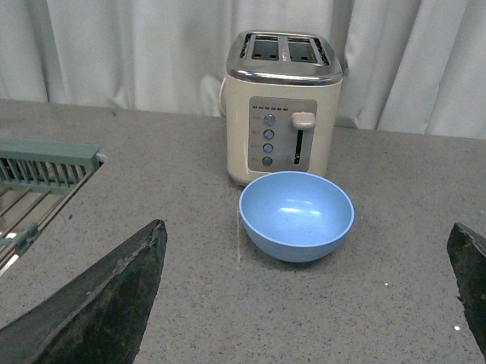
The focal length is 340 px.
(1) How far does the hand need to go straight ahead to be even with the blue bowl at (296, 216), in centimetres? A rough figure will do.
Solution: about 29 centimetres
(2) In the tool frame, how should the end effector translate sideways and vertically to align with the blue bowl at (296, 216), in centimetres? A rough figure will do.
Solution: 2 centimetres to the right, then 22 centimetres down
